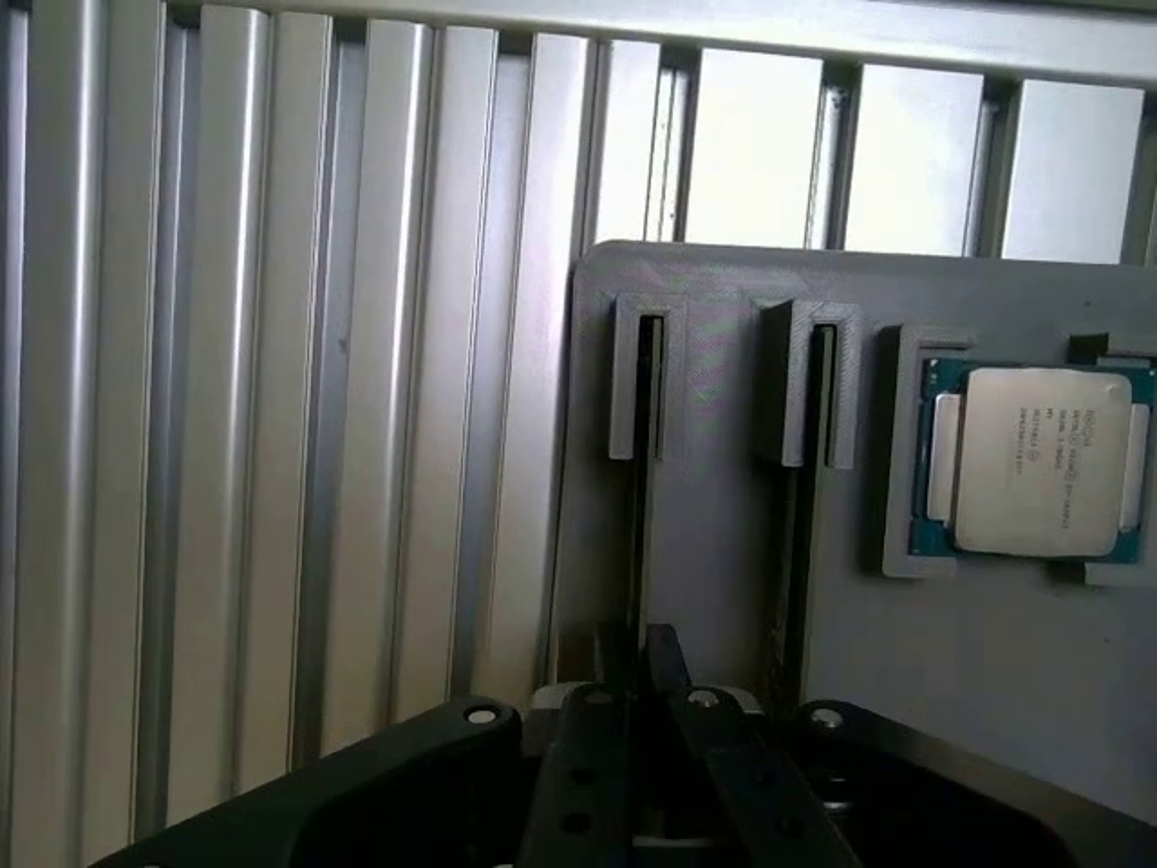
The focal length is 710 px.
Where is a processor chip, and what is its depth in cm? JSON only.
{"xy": [1045, 429], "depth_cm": 15.7}
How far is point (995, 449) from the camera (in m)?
0.158
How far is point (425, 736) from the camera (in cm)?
9.6
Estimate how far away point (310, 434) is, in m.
0.180
